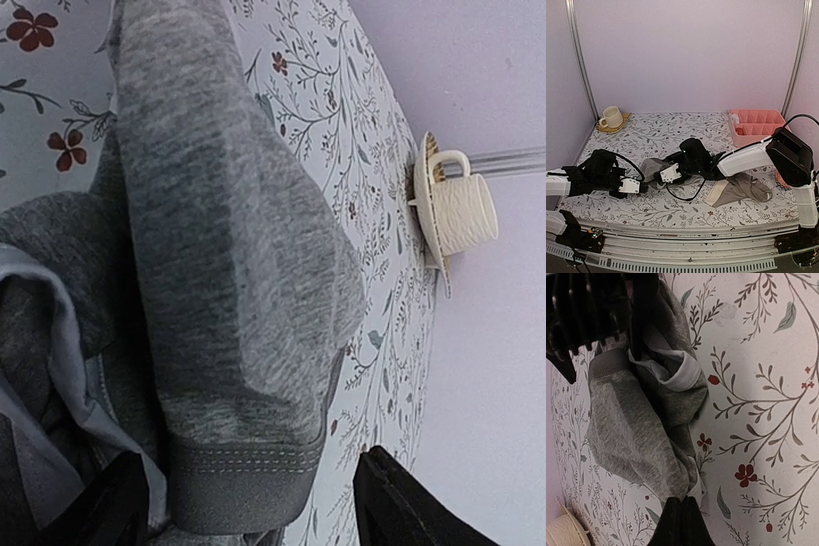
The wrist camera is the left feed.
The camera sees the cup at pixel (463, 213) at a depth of 17 in.
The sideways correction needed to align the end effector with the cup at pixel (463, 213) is 11 in right.
